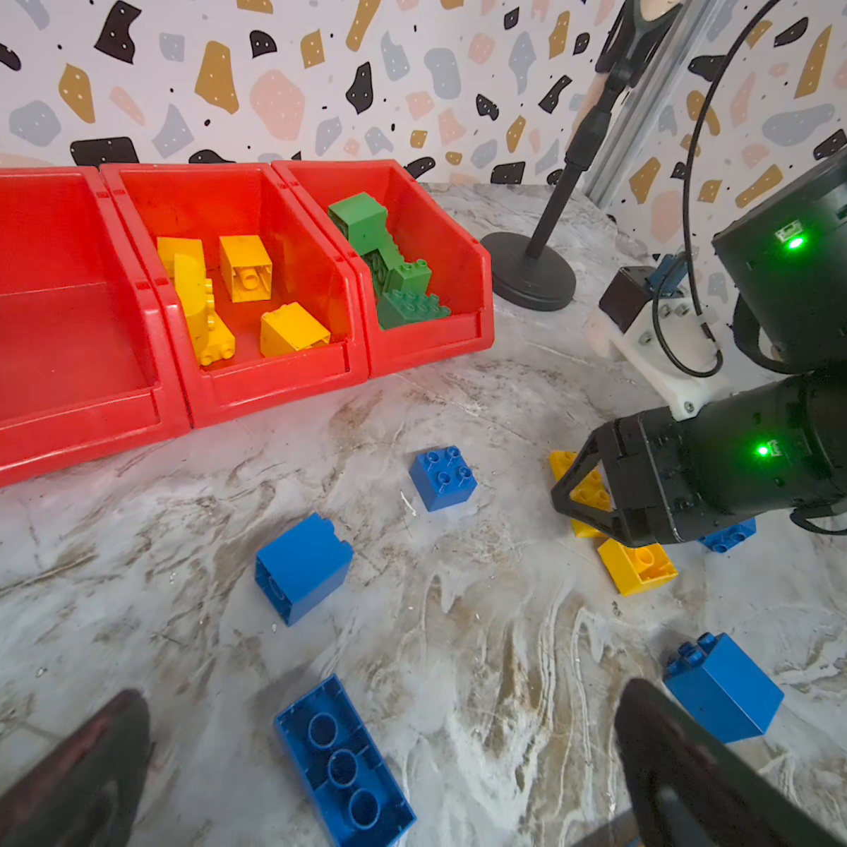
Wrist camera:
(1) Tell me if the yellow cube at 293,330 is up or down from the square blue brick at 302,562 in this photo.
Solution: up
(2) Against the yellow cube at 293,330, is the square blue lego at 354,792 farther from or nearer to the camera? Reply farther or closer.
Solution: closer
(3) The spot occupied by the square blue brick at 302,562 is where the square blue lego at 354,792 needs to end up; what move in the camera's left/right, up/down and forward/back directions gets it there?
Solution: 2.9 cm left, 7.9 cm up, 4.1 cm forward
